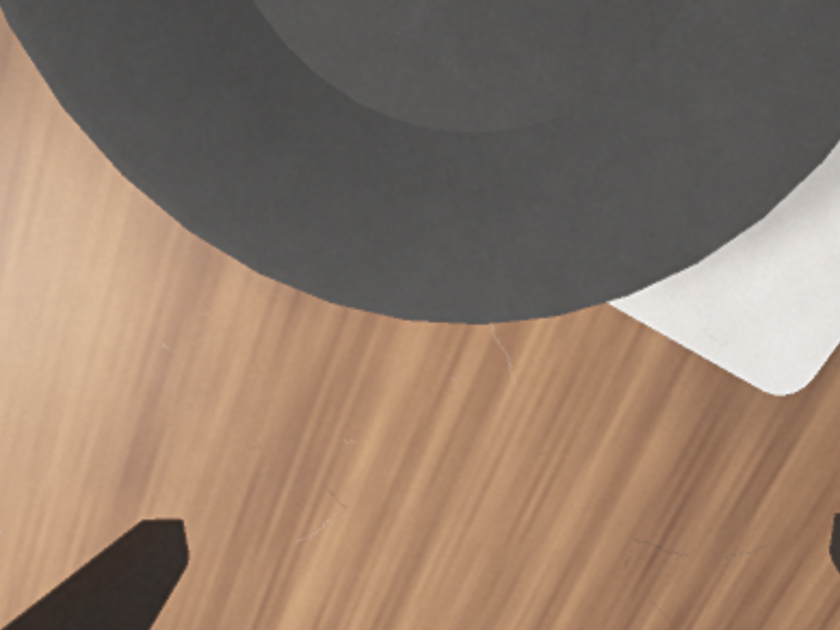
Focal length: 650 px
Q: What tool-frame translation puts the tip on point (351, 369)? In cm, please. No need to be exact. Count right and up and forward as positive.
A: -4, 0, 7
